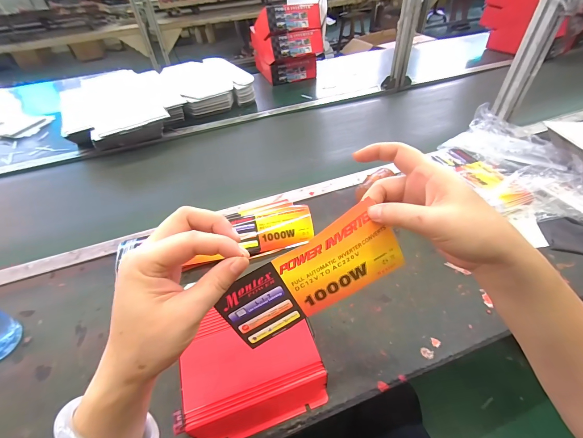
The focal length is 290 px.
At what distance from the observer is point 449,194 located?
0.230 meters

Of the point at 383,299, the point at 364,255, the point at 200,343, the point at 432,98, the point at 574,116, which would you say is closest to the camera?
the point at 364,255

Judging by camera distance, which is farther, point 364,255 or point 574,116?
point 574,116

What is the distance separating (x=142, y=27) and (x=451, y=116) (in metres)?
2.222

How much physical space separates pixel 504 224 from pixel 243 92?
923 mm

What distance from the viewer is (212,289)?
8.10 inches

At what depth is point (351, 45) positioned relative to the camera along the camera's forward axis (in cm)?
223.2

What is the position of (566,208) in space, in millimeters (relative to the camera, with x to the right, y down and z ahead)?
(530, -19, 560)

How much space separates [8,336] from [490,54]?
1773mm

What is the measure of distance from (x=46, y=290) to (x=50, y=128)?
0.751 meters

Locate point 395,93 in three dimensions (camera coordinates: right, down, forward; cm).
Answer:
(37.2, -45.0, 104.1)

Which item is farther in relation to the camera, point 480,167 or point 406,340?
point 480,167

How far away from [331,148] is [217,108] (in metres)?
0.400

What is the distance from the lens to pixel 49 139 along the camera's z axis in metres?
0.940

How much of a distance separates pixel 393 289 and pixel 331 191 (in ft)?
0.915

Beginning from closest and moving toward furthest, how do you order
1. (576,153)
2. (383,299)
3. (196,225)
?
1. (196,225)
2. (383,299)
3. (576,153)

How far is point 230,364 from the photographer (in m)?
0.387

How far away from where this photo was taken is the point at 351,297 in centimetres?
48.3

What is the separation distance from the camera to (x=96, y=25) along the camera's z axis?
214.9 centimetres

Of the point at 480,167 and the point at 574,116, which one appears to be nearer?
the point at 480,167

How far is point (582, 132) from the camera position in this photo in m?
0.734

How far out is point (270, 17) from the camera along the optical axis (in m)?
0.953

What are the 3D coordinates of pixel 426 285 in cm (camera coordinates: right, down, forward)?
(23.4, 11.5, 50.5)
